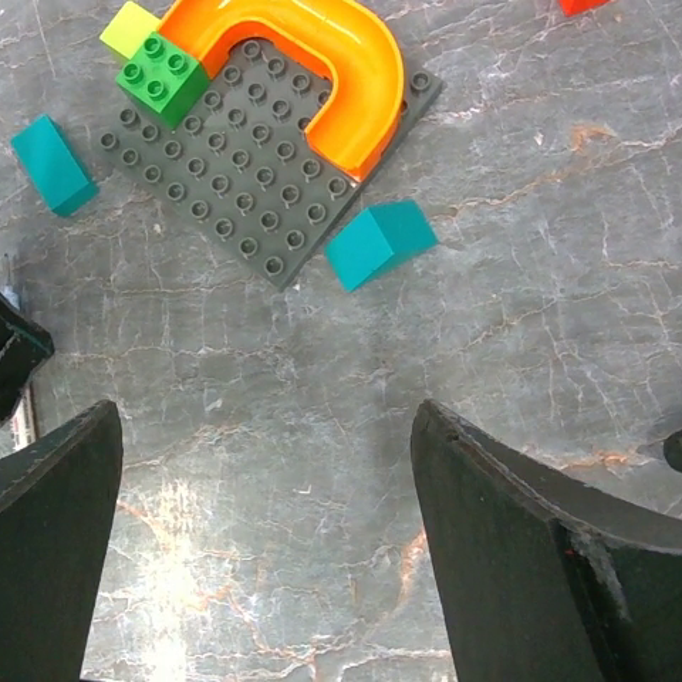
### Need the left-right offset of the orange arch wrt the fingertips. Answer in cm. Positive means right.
+2.7

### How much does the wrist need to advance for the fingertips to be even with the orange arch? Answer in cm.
21.1

